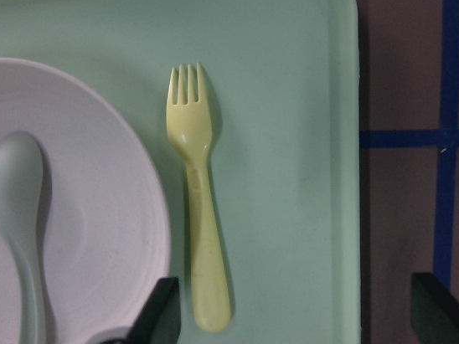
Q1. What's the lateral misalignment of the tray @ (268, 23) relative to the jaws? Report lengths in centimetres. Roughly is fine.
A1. 1 centimetre left

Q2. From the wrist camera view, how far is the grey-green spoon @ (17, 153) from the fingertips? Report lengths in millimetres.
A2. roughly 180 millimetres

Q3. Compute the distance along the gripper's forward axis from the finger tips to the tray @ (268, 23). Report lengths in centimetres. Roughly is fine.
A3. roughly 7 centimetres

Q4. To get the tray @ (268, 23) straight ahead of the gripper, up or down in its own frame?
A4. up

